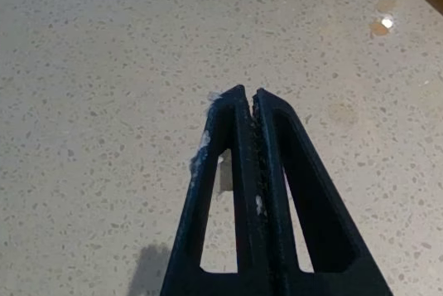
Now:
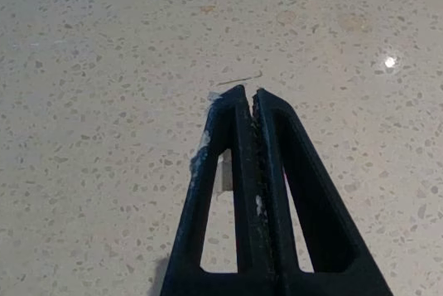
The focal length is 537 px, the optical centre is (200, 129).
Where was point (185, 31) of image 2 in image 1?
[195, 121]
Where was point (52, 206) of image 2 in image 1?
[91, 290]
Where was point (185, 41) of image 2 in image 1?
[195, 132]
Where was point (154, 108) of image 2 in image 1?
[171, 198]
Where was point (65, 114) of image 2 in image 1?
[96, 202]
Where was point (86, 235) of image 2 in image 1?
out of view
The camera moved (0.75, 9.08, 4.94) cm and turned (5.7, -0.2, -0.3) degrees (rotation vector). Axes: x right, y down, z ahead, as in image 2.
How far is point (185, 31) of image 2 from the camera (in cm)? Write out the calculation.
Match in image 1: (195, 121)
Lens distortion: small
Corrected for the turn = (195, 121) rotated by (-5.7, 0.2, 0.3) degrees = (197, 175)
Shift in y = 175 - 31 = 144 px
Pixels from centre = 175 - 129 = 46 px
Depth = (focal length * move down - pixels from centre * move ahead) / shift = (537 * 9.08 - 46 * 4.94) / 144 = (4875.96 - 227.24) / 144 = 4648.72 / 144 = 32.3 cm
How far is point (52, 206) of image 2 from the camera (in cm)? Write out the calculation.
Match in image 1: (91, 290)
Lens distortion: small
Corrected for the turn = (91, 290) rotated by (-5.7, 0.2, 0.3) degrees = (88, 349)
Shift in y = 349 - 206 = 143 px
Pixels from centre = 349 - 129 = 220 px
Depth = (focal length * move down - pixels from centre * move ahead) / shift = (537 * 9.08 - 220 * 4.94) / 143 = (4875.96 - 1086.8) / 143 = 3789.16 / 143 = 26.5 cm
